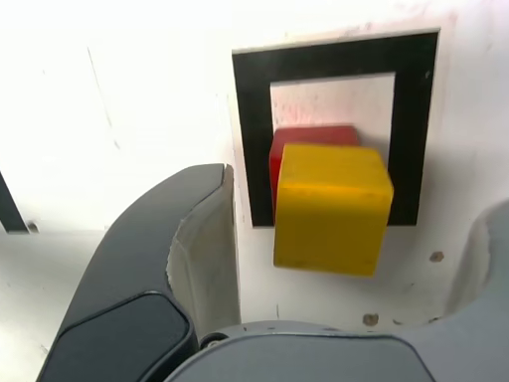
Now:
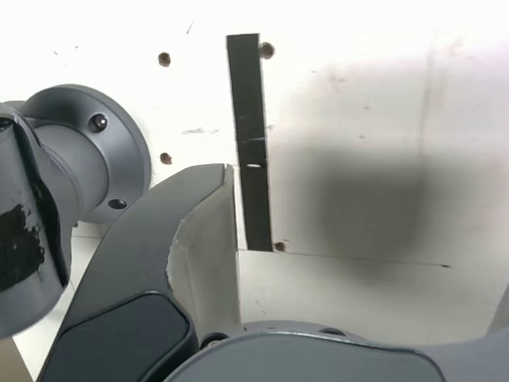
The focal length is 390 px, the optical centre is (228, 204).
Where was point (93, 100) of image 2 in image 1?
out of view
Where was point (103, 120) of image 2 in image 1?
out of view
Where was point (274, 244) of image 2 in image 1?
[27, 225]
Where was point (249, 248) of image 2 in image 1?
[7, 231]
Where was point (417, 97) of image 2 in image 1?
[84, 66]
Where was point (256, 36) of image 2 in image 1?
out of view
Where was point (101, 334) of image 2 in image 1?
on the gripper
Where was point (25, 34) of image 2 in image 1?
out of view
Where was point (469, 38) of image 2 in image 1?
[103, 2]
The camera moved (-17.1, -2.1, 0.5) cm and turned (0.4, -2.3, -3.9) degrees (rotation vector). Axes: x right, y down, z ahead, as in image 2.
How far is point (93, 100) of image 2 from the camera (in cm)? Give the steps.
In image 1: out of view, so can't triangulate
Estimated depth ≈ 25.2 cm
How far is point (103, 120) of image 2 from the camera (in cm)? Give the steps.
In image 1: out of view, so can't triangulate
Estimated depth ≈ 25.5 cm
